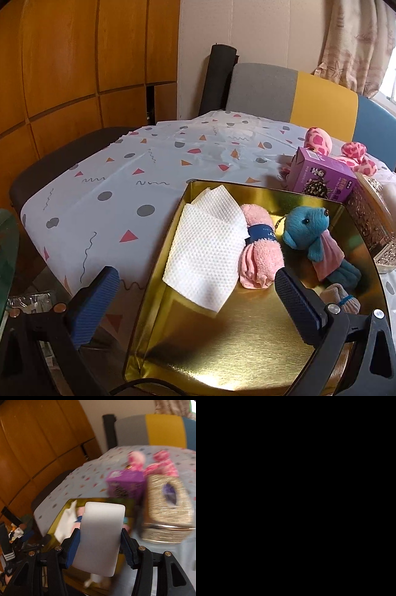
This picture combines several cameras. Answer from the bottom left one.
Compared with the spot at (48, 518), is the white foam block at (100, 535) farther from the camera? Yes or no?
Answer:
No
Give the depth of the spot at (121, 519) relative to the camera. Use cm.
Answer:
The spot at (121, 519) has a depth from the camera of 10.6cm.
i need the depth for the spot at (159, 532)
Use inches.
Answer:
From the lens, the spot at (159, 532) is about 5.7in away.
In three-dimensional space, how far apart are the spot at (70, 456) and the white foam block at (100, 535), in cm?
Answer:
The Euclidean distance from the spot at (70, 456) to the white foam block at (100, 535) measures 117.2cm.
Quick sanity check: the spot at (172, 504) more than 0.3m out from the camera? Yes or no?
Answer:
No
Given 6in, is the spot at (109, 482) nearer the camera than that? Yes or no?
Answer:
No
